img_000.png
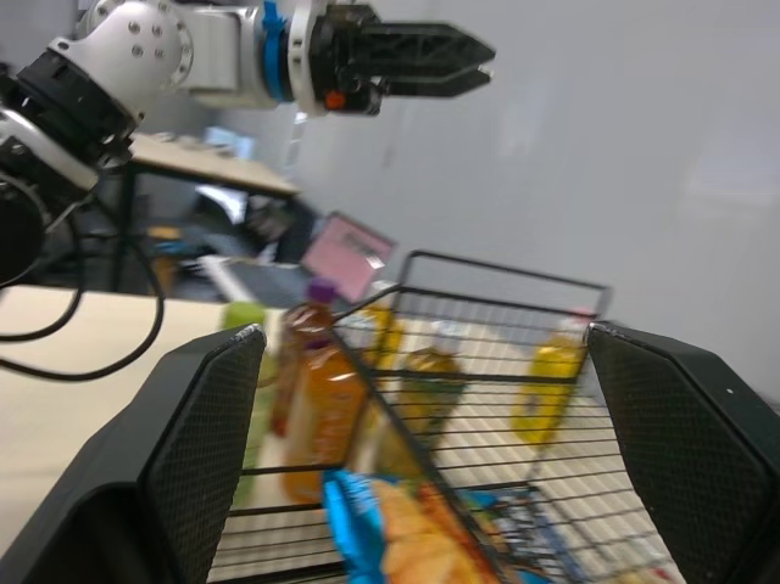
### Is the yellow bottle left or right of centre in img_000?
right

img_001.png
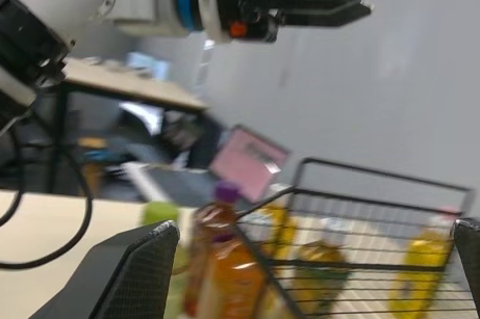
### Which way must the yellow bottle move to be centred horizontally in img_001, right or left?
left

